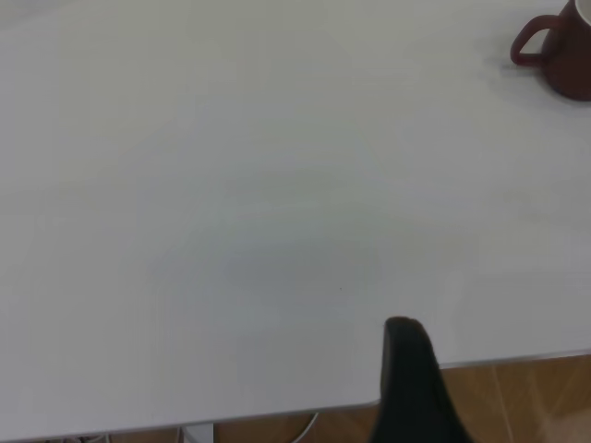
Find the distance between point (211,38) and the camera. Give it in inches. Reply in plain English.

Looking through the camera, point (211,38) is about 22.2 in away.

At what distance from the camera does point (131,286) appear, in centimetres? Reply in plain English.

The camera sees point (131,286) at a depth of 46.3 cm.

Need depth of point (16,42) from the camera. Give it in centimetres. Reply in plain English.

In this image, the depth of point (16,42) is roughly 57.0 cm.

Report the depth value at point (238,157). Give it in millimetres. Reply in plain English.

Point (238,157) has a depth from the camera of 508 mm.

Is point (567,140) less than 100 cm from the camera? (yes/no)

yes

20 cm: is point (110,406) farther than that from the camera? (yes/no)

yes

